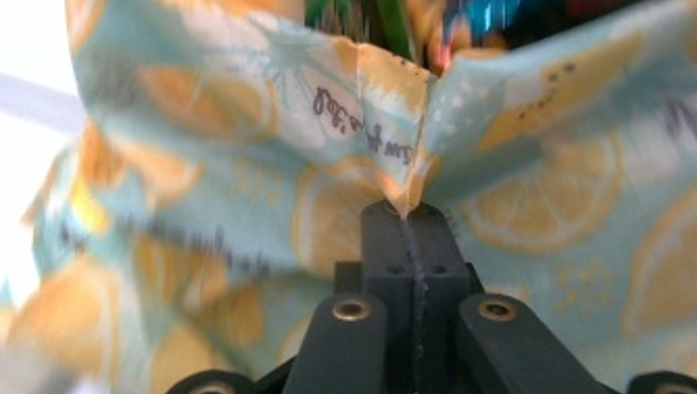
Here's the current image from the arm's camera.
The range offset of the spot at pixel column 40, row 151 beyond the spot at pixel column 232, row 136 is 13.8 centimetres.
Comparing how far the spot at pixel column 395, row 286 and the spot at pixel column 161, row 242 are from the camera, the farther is the spot at pixel column 161, row 242.
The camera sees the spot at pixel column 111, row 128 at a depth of 11.8 centimetres.
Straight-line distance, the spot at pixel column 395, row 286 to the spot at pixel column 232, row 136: 5.8 centimetres.
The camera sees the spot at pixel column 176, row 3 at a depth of 10.0 centimetres.
